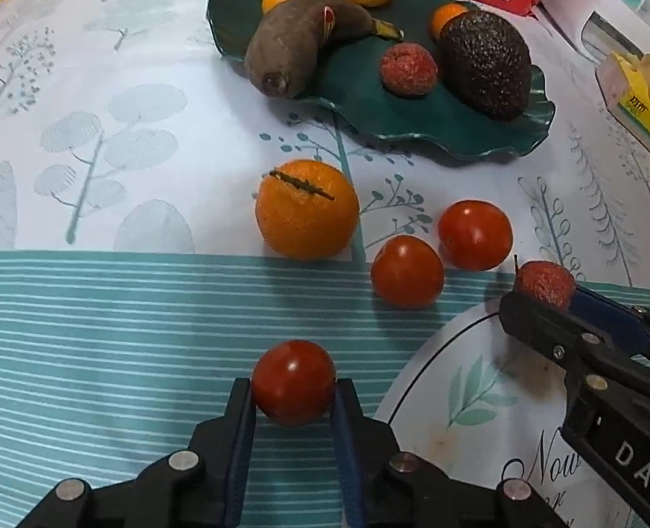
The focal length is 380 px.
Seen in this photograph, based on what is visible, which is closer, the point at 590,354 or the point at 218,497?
the point at 218,497

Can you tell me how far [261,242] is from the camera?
15.3cm

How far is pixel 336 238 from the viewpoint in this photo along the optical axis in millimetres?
135

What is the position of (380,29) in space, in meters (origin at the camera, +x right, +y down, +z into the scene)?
(0.041, -0.159, 0.218)

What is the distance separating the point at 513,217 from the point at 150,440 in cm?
20.5

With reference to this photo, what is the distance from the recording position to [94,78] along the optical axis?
6.95 inches

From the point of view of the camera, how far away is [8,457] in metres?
0.09

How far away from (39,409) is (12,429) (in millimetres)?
17

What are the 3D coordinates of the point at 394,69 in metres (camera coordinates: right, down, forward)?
(0.040, -0.107, 0.186)

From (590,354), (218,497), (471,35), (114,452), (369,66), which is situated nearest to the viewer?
(218,497)

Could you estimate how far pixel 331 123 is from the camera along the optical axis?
0.620 ft

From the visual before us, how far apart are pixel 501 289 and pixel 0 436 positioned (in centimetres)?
23.3

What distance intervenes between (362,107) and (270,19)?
2.69 inches

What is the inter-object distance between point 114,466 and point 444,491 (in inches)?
4.43

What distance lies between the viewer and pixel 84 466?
102mm

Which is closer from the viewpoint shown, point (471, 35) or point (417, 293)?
point (417, 293)

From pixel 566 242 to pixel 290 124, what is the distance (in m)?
0.17

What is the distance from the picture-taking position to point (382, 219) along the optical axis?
170mm

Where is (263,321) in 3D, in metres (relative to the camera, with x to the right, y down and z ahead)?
(-0.023, 0.022, 0.140)

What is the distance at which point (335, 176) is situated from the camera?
0.445ft

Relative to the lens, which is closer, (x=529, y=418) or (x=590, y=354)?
(x=590, y=354)

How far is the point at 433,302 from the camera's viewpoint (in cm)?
15.8

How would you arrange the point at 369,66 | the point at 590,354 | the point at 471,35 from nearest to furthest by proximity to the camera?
1. the point at 590,354
2. the point at 471,35
3. the point at 369,66
